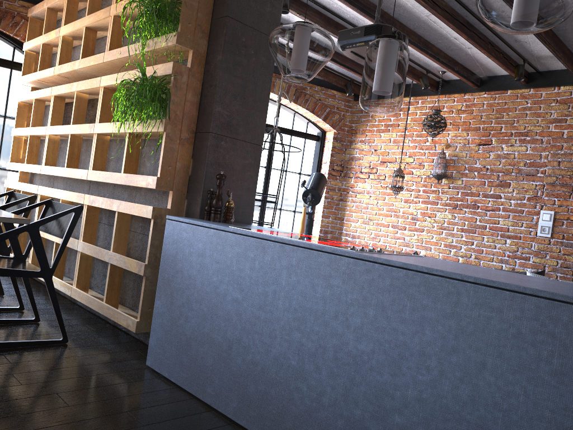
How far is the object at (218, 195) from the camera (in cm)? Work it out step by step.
Endpoints: (221, 171), (215, 221)
Real span ~ 27.9 cm
Span in the image = sqrt((221 - 215)**2 + (221 - 171)**2) = 50 px
Focal length ~ 500 px
Depth = focal length * real span / span in the image = 500 * 27.9 / 50 = 279.0 cm
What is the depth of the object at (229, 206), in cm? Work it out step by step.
Endpoints: (228, 189), (228, 223)
Real span ~ 19.1 cm
Span in the image = 223 - 189 = 34 px
Depth = focal length * real span / span in the image = 500 * 19.1 / 34 = 280.9 cm
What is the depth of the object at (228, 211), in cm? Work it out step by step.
Endpoints: (229, 199), (229, 223)
Real span ~ 13.7 cm
Span in the image = 223 - 199 = 24 px
Depth = focal length * real span / span in the image = 500 * 13.7 / 24 = 285.4 cm
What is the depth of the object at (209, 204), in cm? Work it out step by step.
Endpoints: (211, 188), (207, 220)
Real span ~ 18.3 cm
Span in the image = sqrt((211 - 207)**2 + (220 - 188)**2) = 32 px
Depth = focal length * real span / span in the image = 500 * 18.3 / 32 = 285.9 cm
